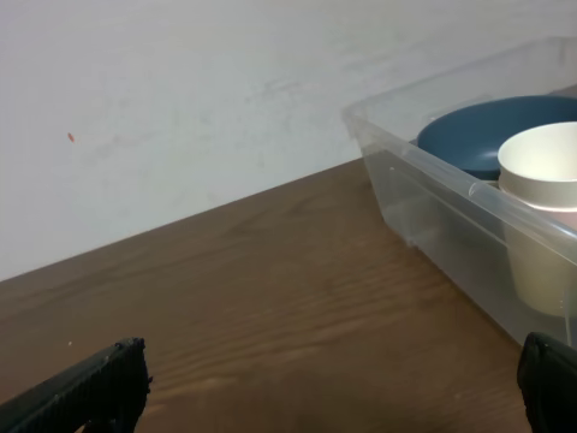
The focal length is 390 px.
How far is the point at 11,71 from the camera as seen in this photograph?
513 mm

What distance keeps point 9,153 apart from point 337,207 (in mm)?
445

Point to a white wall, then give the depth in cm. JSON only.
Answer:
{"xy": [178, 108], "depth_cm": 55.6}

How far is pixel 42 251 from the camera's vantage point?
2.055 ft

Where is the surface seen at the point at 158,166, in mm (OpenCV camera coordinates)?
(-188, -73, 590)

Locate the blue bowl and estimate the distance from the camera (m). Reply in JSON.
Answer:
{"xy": [503, 126], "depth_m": 0.399}

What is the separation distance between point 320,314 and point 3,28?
1.635 feet

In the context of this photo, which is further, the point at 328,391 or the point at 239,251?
the point at 239,251

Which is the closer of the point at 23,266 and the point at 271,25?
the point at 271,25

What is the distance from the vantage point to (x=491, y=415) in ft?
0.750

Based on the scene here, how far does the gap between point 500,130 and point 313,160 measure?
0.288 metres

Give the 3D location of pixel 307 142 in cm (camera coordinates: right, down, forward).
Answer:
(3.0, -11.4, 60.3)

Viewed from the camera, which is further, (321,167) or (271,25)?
(321,167)

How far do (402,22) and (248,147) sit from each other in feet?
0.935

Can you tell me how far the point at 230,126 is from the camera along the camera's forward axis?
577 millimetres

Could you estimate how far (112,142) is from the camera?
0.566 metres

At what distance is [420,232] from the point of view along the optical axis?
1.135 feet

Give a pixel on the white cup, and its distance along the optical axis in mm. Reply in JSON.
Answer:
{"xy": [569, 156], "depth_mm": 237}

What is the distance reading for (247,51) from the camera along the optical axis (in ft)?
1.747

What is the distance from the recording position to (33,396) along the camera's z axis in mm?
70
